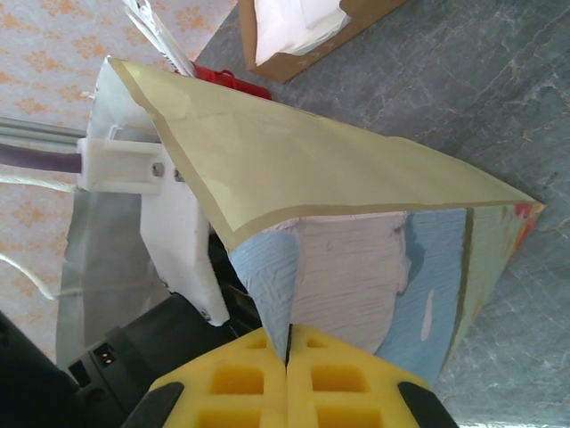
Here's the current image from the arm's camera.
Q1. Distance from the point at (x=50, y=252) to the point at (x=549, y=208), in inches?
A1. Approximately 33.3 in.

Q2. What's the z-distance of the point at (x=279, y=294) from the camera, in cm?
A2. Depth: 8.0 cm.

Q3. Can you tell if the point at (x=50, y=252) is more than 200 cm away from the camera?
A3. no

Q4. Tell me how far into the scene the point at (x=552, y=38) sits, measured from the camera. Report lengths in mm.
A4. Approximately 254 mm.

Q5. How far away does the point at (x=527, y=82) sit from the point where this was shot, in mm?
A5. Close to 264 mm.

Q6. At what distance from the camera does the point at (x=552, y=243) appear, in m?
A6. The camera is 0.251 m from the point at (x=552, y=243).

